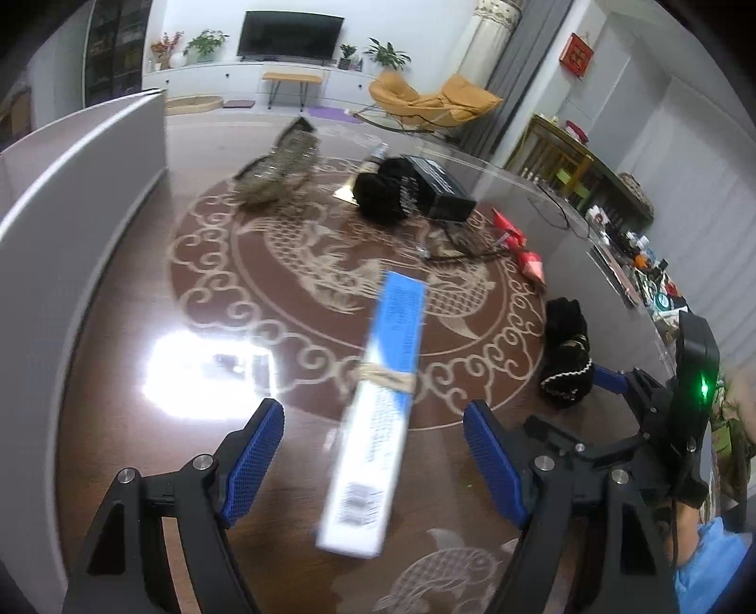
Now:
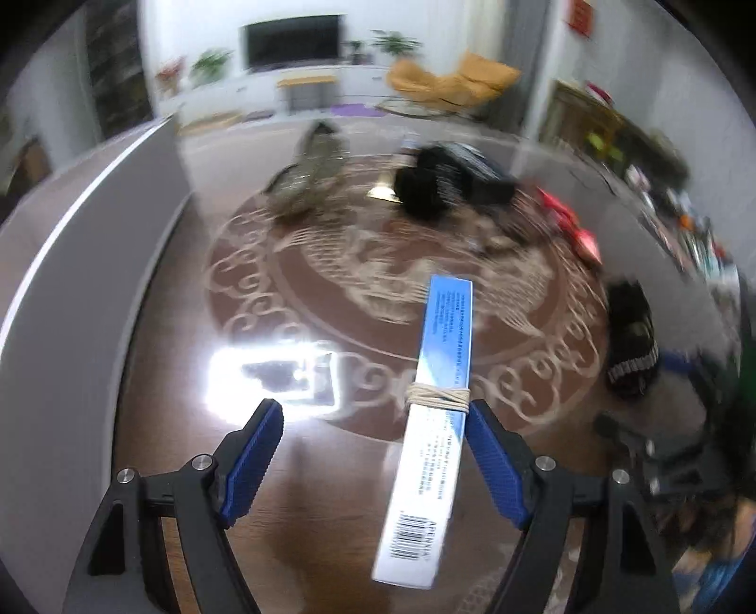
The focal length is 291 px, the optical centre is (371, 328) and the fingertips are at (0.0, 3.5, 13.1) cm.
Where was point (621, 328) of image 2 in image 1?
[557, 343]
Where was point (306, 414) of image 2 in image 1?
[250, 387]
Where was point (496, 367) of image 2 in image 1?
[432, 363]
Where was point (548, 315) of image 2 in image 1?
[486, 323]
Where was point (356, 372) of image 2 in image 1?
[300, 353]
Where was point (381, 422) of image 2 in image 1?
[320, 399]
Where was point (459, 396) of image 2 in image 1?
[407, 380]
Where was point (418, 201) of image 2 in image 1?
[376, 206]
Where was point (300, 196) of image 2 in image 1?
[268, 186]
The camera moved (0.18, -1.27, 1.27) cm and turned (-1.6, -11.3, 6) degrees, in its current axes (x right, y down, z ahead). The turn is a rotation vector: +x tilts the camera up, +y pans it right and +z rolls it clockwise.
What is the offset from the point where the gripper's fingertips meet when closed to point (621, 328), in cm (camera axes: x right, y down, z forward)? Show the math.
Same point in image 1: (557, 343)
Lens distortion: too large to triangulate
Depth ≈ 17.2 cm
Right of the camera ≈ 20.4 cm
Down from the camera ≈ 0.0 cm
Offset = (right, down, depth) - fingertips = (20.4, 0.0, 17.2) - (0.0, 3.5, 13.1) = (20.4, -3.5, 4.1) cm
Between the fingers? no
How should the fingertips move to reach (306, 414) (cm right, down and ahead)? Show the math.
Same point in image 1: (250, 387)
Lens distortion: small
Corrected for the turn = (250, 387) rotated by (1.6, 11.3, -6) degrees = (319, 384)
Shift in y = 384 - 414 = -30 px
Pixels from centre = 384 - 328 = 56 px
Depth = (focal length * move down - pixels from centre * move ahead) / shift = (291 * (-1.27) - 56 * 1.27) / (-30) = (-369.57 - 71.12) / (-30) = -440.69 / (-30) = 14.7 cm
Right of the camera ≈ -3.5 cm
Down from the camera ≈ 4.6 cm
Offset = (right, down, depth) - fingertips = (-3.5, 4.6, 14.7) - (0.0, 3.5, 13.1) = (-3.5, 1.1, 1.6) cm
Between the fingers? maybe
